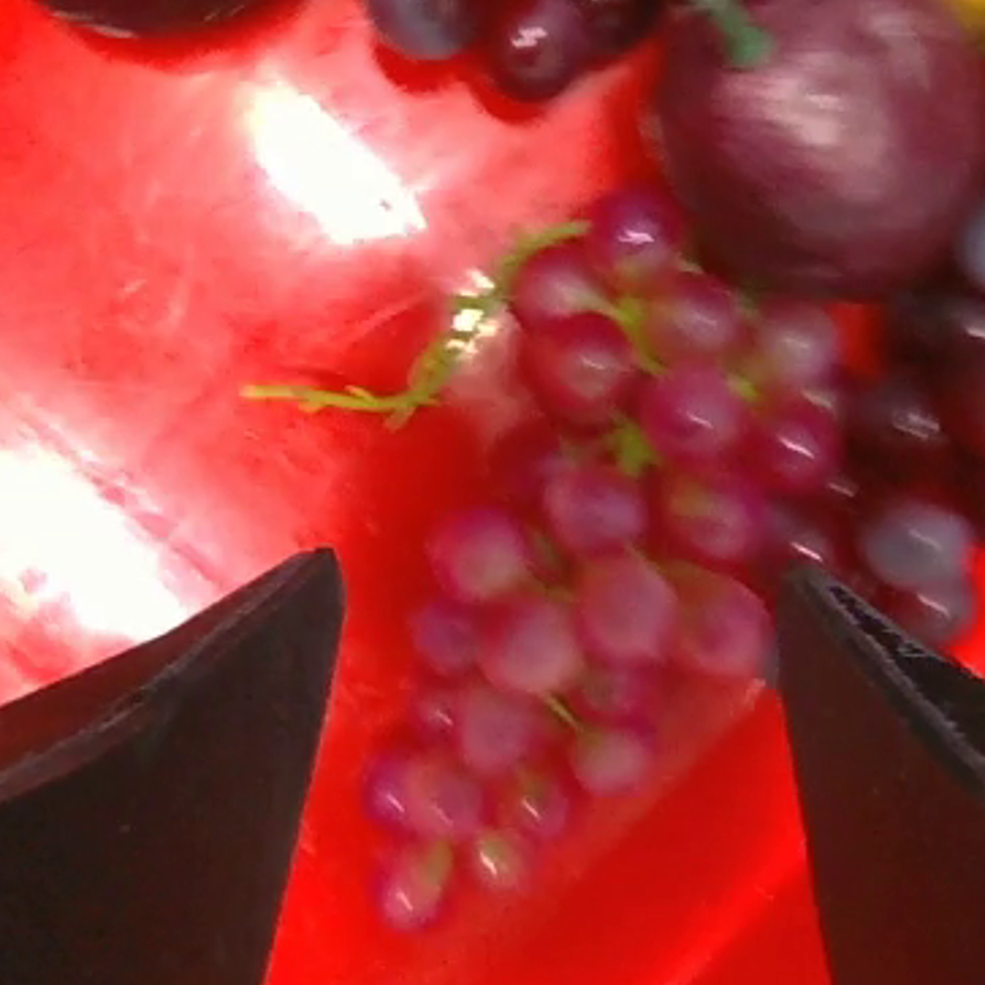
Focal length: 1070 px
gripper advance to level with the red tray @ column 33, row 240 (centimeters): 7.2
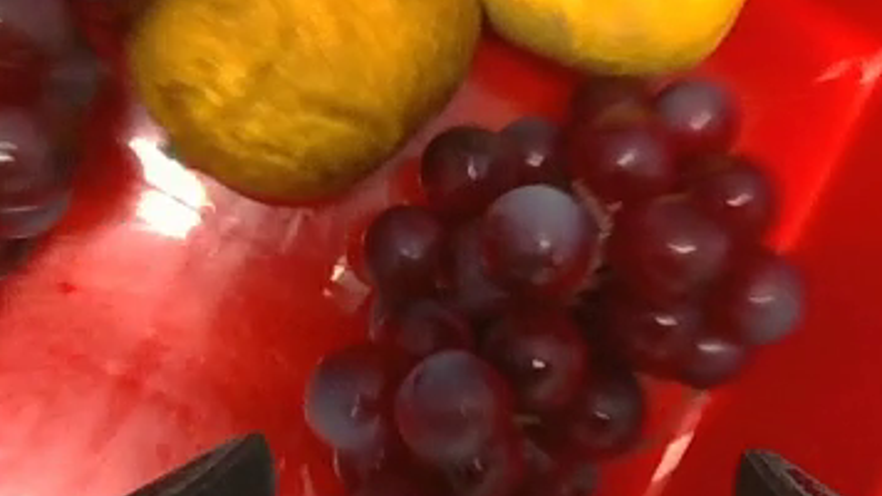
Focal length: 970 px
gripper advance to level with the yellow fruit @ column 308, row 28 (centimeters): 7.5
